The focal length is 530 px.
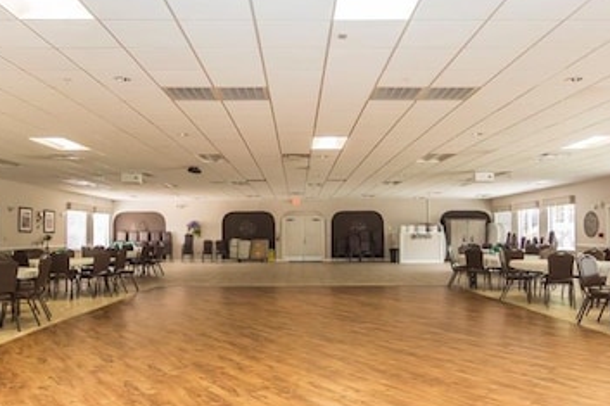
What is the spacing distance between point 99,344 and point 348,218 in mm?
18559

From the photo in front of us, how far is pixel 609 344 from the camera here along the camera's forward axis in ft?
19.6

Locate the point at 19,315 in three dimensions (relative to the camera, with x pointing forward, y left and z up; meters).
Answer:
(7.86, 4.28, -1.70)

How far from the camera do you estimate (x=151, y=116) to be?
7.28 metres

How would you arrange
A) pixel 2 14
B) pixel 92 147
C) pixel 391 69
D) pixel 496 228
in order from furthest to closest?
1. pixel 496 228
2. pixel 92 147
3. pixel 391 69
4. pixel 2 14

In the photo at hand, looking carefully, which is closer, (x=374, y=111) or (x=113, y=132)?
(x=374, y=111)

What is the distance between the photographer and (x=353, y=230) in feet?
79.1

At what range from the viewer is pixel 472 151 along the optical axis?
10.4 meters

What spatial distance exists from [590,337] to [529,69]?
3393 millimetres

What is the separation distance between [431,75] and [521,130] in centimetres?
361

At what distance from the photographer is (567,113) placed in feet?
23.7

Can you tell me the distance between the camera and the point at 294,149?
400 inches

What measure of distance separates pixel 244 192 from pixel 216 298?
938 cm

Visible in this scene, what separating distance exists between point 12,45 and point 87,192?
16221 millimetres

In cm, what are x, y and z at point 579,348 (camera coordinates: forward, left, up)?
(579, -306, -162)

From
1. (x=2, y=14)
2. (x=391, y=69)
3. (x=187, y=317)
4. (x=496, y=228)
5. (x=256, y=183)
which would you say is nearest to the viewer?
(x=2, y=14)

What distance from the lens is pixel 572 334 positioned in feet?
21.7

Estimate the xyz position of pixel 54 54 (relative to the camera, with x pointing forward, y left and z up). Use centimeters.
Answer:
(482, 224, 132)

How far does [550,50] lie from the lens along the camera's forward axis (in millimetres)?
4777

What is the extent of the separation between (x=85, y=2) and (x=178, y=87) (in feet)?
6.95

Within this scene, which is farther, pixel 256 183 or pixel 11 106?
pixel 256 183

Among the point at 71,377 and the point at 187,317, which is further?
the point at 187,317

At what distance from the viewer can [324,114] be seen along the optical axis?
7.28 m
